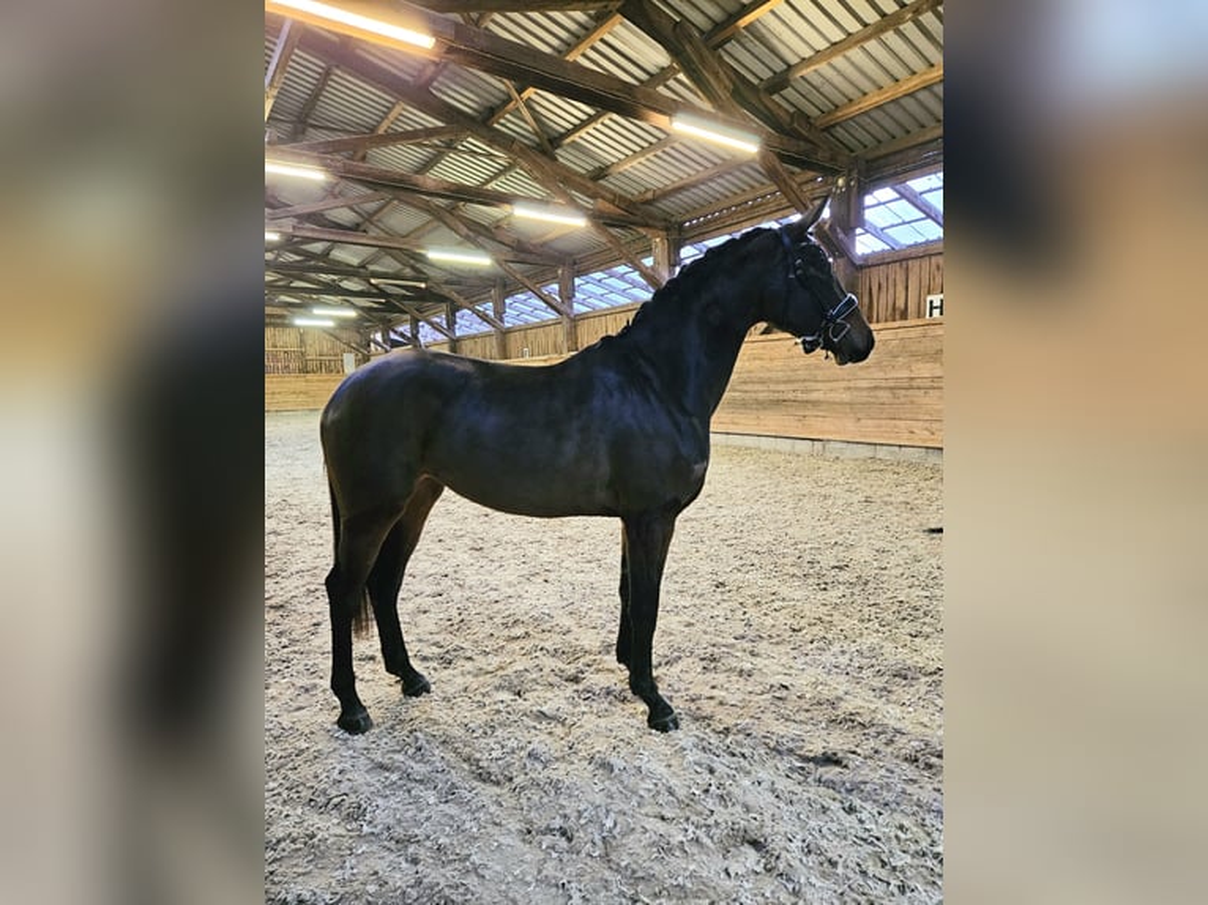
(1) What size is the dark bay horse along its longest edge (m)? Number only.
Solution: 2.50
